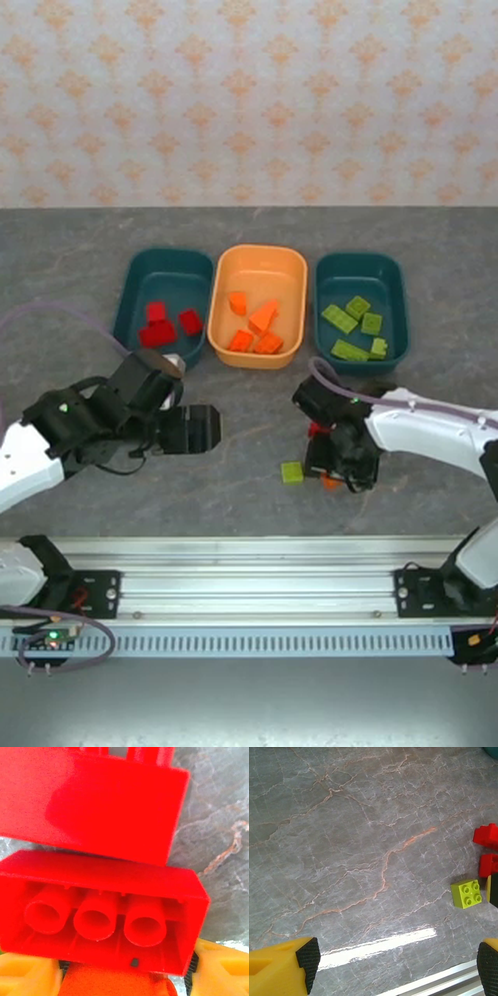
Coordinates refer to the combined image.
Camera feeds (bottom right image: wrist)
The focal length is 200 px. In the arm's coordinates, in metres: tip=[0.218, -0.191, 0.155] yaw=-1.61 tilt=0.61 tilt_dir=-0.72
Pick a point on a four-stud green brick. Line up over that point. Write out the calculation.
Four-stud green brick: at (466, 893)
Where the gripper would land: (347, 905)
Offset right in the picture: about 0.146 m
Offset up in the picture: about 0.007 m
Picture right, in the arm's axes = (cos(yaw), sin(yaw)) = (cos(-1.61), sin(-1.61)) = (-0.039, -0.999)
Picture up, in the arm's axes = (-sin(yaw), cos(yaw)) = (0.999, -0.039)
Move = offset right * picture right + offset up * picture up = 0.146 * (-0.039, -0.999) + 0.007 * (0.999, -0.039) = (0.001, -0.146) m
Target = tip + move = (0.218, -0.191) + (0.001, -0.146) = (0.219, -0.337) m
Length of the move = sqrt(0.001^2 + (-0.146)^2) = 0.146 m
Lined up before moving (within 0.02 m)? 0.146 >= 0.02, so no
